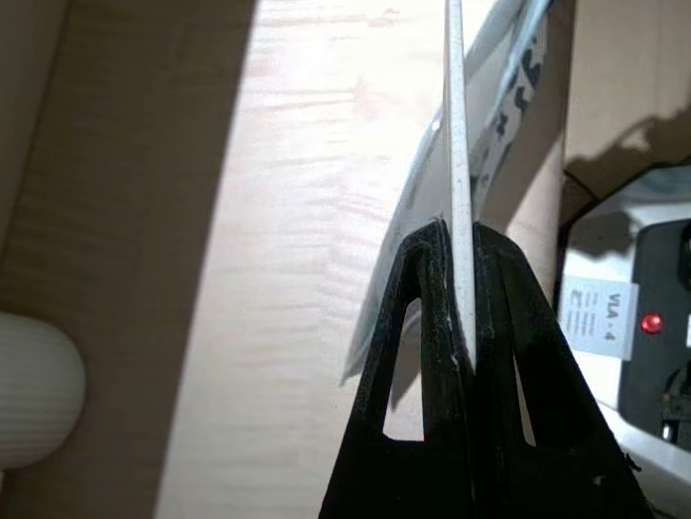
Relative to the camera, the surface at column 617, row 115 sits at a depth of 1.149 m.
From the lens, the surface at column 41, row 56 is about 0.480 m away.
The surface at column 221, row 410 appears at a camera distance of 0.395 m.
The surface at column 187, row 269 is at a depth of 0.424 m.
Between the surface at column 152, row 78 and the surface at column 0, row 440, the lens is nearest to the surface at column 0, row 440.
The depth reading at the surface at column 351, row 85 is 0.425 m.
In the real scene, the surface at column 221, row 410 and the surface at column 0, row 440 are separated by 0.116 m, point to point.
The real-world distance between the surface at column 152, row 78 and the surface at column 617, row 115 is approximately 0.941 m.
